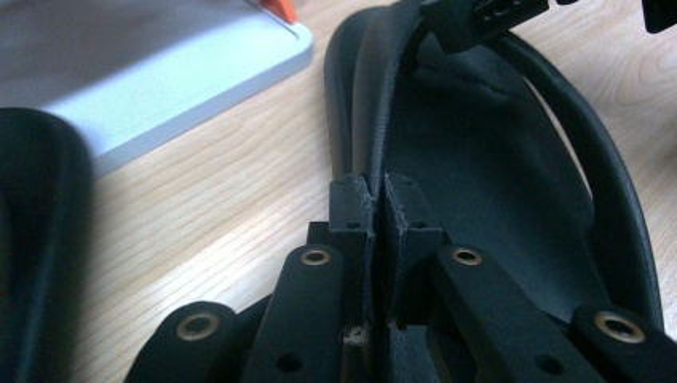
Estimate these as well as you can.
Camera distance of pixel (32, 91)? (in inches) 8.3 in
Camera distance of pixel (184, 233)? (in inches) 6.4 in
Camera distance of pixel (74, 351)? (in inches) 5.3 in
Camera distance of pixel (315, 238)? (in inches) 3.5 in
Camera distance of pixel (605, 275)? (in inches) 5.6 in
